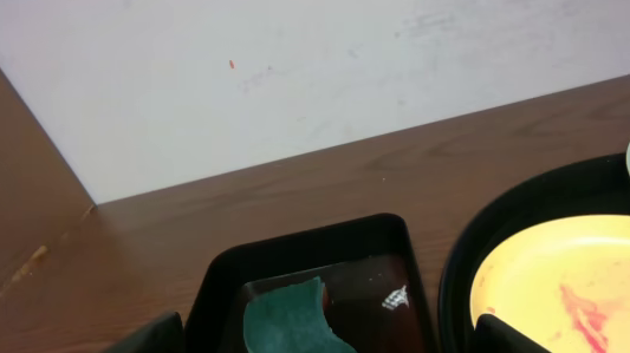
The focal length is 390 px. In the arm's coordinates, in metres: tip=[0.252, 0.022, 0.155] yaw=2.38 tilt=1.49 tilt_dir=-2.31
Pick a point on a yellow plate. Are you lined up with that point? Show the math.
Yellow plate: pixel (609, 304)
Spot straight below the gripper: below the image
Error right in the image ≈ 0.152 m
Error up in the image ≈ 0.120 m
Image right, in the arm's axes = (cos(yaw), sin(yaw)) = (cos(2.38), sin(2.38)) = (-0.724, 0.690)
Image up, in the arm's axes = (-sin(yaw), cos(yaw)) = (-0.690, -0.724)
Move = error right * image right + error up * image up = 0.152 * (-0.724, 0.690) + 0.120 * (-0.690, -0.724) = (-0.193, 0.018) m
Goal = tip + move = (0.252, 0.022) + (-0.193, 0.018) = (0.059, 0.040) m
Distance to move = sqrt((-0.193)^2 + 0.018^2) = 0.194 m
Lined up (within 0.02 m)? 0.194 >= 0.02, so no
